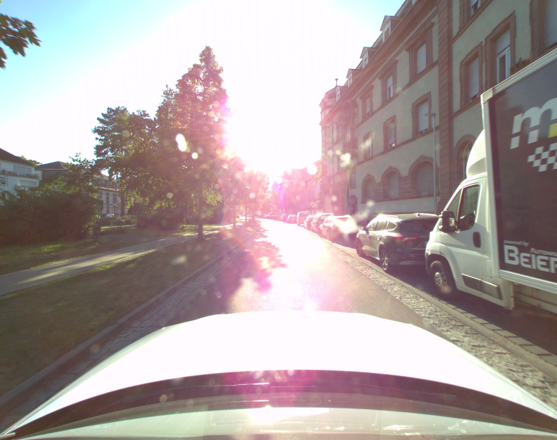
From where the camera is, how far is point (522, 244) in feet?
9.20

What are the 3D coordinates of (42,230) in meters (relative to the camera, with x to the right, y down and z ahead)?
(-10.54, 0.47, 11.86)

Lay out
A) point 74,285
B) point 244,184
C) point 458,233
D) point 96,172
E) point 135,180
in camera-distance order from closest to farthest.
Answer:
1. point 458,233
2. point 74,285
3. point 244,184
4. point 135,180
5. point 96,172

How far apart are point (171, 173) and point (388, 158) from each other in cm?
1762

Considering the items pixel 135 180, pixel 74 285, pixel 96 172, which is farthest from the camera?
pixel 96 172

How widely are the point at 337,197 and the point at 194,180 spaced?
79.5ft

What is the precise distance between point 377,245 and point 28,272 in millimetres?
8894

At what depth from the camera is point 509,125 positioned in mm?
2808

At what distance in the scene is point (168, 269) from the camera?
23.2 ft

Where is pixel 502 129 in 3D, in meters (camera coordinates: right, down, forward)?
(2.62, -1.05, 2.96)

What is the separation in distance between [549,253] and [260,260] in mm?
7255

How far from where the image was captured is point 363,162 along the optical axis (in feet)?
86.3

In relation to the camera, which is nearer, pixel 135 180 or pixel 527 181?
pixel 527 181

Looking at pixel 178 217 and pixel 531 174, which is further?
pixel 178 217

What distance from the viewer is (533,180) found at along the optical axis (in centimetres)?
261

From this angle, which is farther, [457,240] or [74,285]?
[74,285]

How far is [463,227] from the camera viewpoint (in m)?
4.07

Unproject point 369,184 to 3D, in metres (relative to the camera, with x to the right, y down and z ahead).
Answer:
(9.24, -3.60, 26.03)

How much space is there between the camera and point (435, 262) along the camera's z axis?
4.84 meters

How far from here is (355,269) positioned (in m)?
7.28

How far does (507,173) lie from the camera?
2.91m

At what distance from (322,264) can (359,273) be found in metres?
1.41

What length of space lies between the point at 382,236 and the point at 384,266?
79 centimetres
